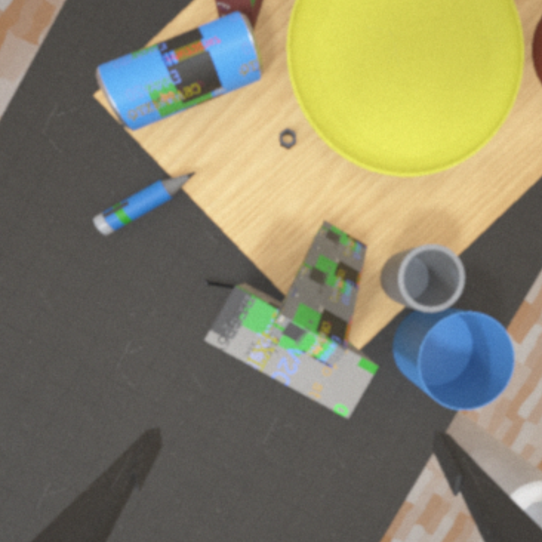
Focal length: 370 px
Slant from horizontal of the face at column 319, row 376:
0 deg
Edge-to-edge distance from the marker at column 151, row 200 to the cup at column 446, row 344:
25.0 cm
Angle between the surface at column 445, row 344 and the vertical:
90 deg
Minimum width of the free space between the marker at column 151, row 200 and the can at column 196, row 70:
4.7 cm
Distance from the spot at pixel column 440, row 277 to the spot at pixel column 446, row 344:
7.5 cm
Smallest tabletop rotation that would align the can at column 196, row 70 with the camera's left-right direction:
23 deg
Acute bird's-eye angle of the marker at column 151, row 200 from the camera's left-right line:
30 deg
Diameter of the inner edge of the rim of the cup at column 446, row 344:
8.3 cm
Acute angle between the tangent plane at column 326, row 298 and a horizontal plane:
54 deg
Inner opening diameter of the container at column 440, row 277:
4.9 cm
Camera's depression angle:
89 deg
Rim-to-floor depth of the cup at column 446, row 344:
6.5 cm
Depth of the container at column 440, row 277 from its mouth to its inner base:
5.9 cm
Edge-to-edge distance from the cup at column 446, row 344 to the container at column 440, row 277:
0.6 cm
